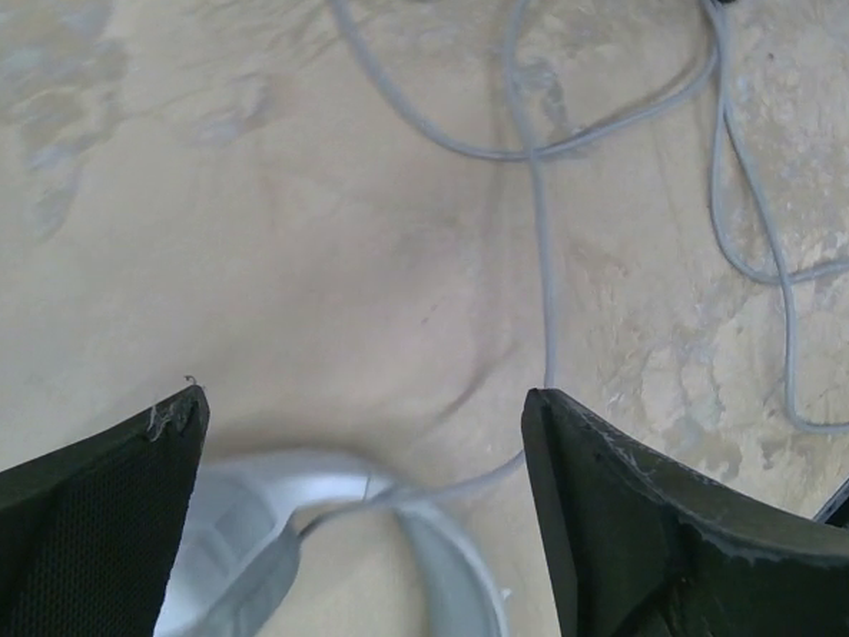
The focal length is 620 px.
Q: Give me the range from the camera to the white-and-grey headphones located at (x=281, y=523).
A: 0.222 m
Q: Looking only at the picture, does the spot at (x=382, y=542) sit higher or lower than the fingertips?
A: lower
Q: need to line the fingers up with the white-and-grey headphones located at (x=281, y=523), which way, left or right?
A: left
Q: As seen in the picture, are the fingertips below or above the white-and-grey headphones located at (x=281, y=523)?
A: above
